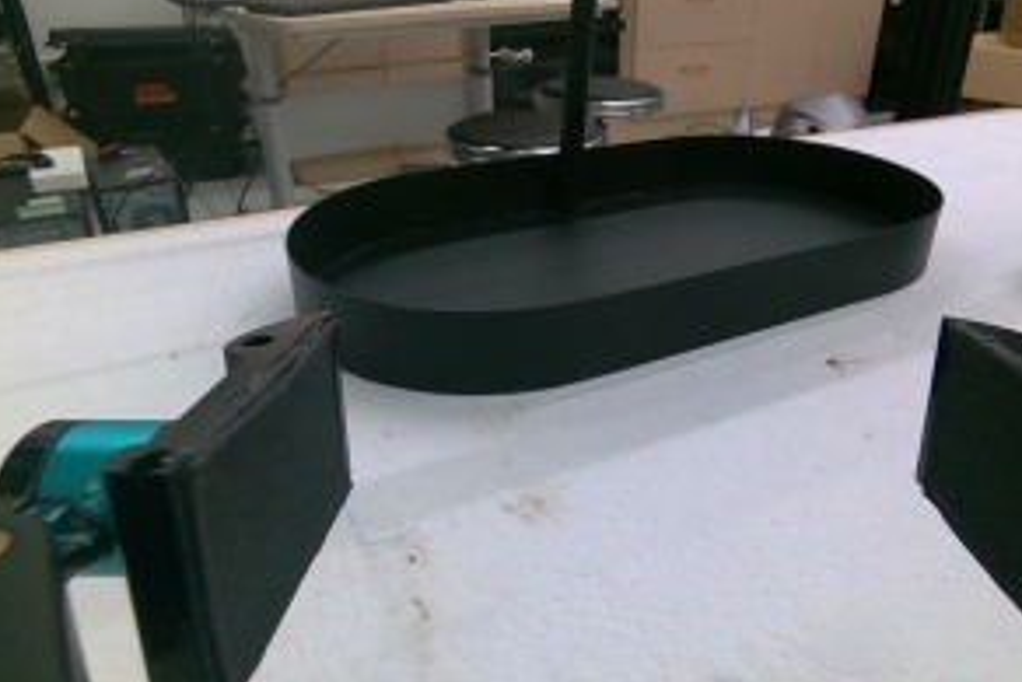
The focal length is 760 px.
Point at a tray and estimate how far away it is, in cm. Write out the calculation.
Pixel: (519, 274)
Edge pixels: (298, 303), (933, 221)
Size in the image = sqrt((933 - 298)**2 + (303 - 221)**2) = 640 px
Physical size ~ 25.8 cm
Distance = focal length * physical size / size in the image = 760 * 25.8 / 640 = 30.6 cm
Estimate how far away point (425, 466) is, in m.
0.216
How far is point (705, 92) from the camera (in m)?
2.460
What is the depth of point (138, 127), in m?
2.419
